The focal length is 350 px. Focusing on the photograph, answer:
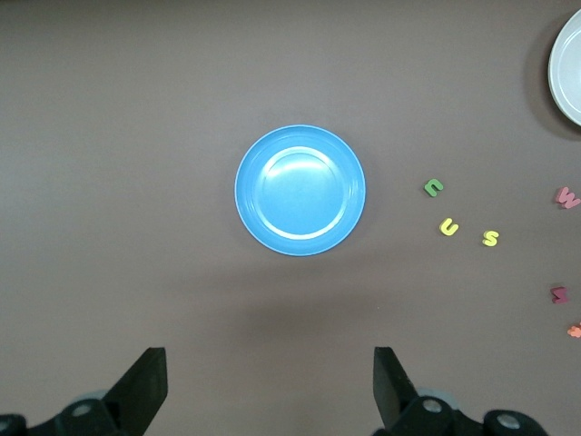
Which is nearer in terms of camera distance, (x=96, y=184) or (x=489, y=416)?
(x=489, y=416)

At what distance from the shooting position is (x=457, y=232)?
0.56 metres

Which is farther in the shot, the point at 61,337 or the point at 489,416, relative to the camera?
the point at 61,337

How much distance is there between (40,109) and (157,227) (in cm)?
25.8

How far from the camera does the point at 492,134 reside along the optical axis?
0.54m

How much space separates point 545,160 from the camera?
0.55 metres

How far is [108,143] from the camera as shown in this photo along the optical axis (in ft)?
1.80

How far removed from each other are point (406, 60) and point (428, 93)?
0.196ft

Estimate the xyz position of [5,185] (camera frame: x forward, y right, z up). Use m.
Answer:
(0.558, -0.460, 0.058)

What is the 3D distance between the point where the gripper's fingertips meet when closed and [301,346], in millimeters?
440

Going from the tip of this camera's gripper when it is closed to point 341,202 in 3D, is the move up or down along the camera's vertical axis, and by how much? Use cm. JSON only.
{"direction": "up", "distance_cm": 9.3}

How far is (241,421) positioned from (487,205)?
542mm

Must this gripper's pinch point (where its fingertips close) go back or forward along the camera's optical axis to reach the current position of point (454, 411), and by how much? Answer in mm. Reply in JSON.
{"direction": "back", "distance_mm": 63}

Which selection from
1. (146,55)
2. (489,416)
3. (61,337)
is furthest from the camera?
(61,337)

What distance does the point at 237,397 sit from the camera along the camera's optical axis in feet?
1.94

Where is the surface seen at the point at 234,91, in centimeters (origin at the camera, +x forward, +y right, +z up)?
(54.1, -9.0, 20.1)

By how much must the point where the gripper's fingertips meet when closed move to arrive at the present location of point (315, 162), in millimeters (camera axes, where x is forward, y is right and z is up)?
(380, 44, 155)

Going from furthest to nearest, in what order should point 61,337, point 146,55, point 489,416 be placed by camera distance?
point 61,337 > point 146,55 > point 489,416

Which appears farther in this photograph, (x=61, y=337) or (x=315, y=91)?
(x=61, y=337)

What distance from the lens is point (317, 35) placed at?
53.2 centimetres

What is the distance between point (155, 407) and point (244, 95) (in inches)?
19.10

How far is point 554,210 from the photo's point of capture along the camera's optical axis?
555mm

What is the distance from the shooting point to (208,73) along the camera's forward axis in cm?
53.8

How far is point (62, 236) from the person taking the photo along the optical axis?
565mm

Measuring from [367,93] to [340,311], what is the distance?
1.138 ft

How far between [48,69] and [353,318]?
619 millimetres

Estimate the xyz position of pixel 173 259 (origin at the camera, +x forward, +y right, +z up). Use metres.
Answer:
(0.567, -0.193, -0.060)
